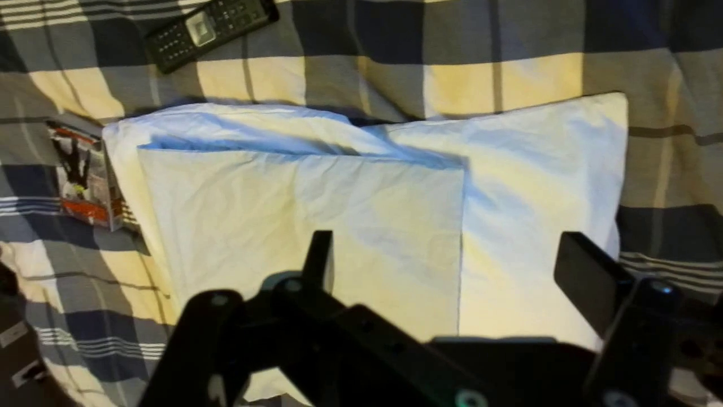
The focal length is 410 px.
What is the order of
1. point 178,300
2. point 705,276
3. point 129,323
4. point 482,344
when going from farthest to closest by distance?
point 129,323
point 178,300
point 705,276
point 482,344

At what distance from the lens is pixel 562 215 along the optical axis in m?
0.40

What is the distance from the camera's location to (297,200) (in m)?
0.47

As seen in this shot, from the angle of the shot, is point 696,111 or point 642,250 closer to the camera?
point 696,111

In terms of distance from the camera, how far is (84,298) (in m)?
0.82

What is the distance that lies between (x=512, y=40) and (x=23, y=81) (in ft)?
2.37

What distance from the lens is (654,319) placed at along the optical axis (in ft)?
0.31

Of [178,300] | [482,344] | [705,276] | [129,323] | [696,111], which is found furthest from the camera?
[129,323]

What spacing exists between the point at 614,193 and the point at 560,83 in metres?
0.12

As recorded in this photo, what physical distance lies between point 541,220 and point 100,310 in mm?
840

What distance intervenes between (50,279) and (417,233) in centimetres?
78.2

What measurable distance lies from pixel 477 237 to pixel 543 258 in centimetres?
6.7

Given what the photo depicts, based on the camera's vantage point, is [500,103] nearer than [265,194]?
Yes

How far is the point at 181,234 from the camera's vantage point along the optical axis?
567 millimetres

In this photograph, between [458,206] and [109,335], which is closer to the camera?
[458,206]

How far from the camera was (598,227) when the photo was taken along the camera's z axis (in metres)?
0.40

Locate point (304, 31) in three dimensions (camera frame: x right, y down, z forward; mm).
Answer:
(-68, -195, 464)

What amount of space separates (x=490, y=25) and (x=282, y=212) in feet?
0.98

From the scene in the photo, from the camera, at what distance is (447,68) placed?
0.43 metres

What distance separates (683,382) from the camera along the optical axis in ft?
1.58

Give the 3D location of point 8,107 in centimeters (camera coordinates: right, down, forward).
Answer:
(-58.7, -16.2, 68.3)

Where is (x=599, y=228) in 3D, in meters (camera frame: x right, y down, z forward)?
(0.224, 0.022, 0.396)

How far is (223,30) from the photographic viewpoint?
1.597 ft
